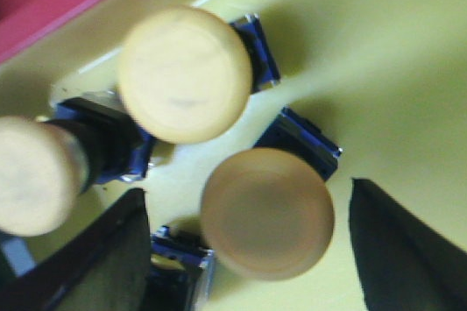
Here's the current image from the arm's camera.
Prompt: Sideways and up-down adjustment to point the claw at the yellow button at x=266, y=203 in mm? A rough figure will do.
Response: right: 4 mm, then up: 0 mm

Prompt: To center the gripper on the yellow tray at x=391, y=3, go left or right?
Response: right

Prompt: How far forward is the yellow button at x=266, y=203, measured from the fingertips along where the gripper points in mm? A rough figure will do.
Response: 6 mm

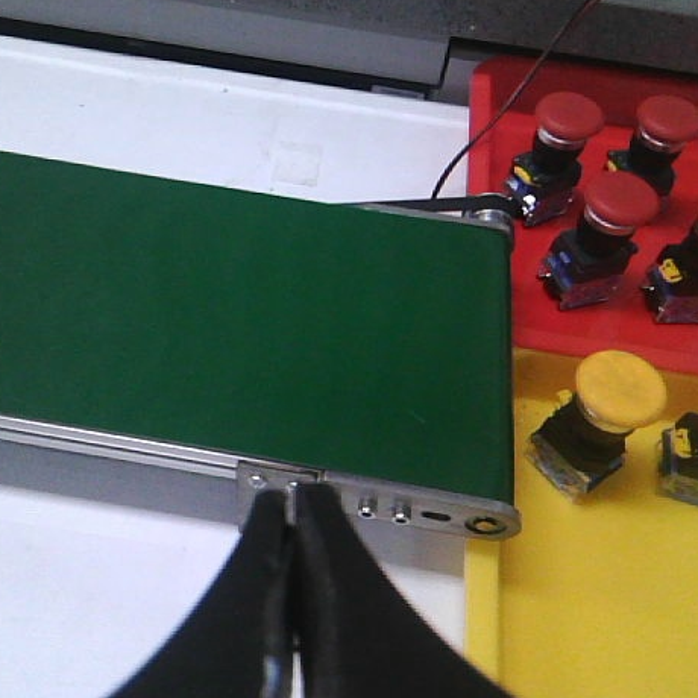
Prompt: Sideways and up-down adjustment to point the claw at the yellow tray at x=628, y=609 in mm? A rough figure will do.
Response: right: 149 mm, then down: 157 mm

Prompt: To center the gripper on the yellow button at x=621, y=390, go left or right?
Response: right

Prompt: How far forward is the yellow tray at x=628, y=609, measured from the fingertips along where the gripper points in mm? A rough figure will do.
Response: 170 mm

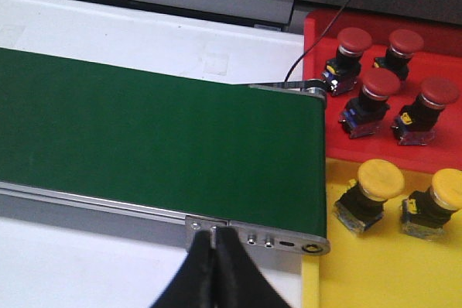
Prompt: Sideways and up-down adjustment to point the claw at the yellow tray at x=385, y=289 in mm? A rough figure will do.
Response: right: 150 mm, then down: 157 mm

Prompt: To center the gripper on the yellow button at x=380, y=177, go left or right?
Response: right

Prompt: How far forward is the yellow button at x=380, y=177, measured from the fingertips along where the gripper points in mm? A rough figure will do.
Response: 188 mm

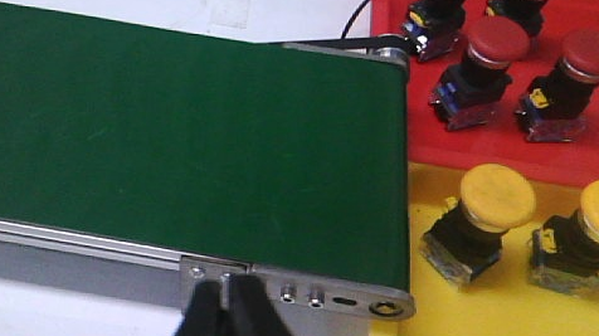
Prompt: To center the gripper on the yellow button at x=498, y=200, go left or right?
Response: right

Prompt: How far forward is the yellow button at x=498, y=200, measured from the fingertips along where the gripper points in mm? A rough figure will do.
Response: 185 mm

